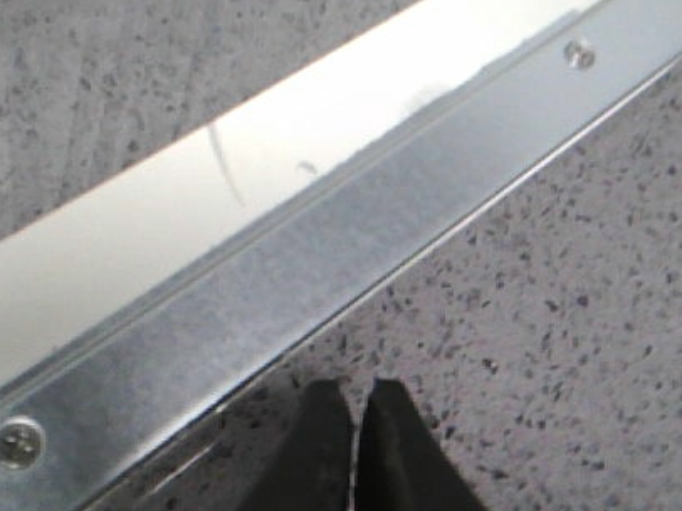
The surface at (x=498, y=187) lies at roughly 14.9 centimetres from the camera.
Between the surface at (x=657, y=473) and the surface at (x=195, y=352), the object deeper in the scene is the surface at (x=657, y=473).
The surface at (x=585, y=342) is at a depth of 18.1 centimetres.
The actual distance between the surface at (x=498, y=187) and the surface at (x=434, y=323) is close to 3.8 centimetres.
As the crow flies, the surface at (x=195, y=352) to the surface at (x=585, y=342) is 9.1 centimetres.
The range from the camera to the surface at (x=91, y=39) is 17.9 centimetres.
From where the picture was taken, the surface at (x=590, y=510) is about 16.9 centimetres away.
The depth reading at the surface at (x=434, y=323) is 17.5 centimetres.
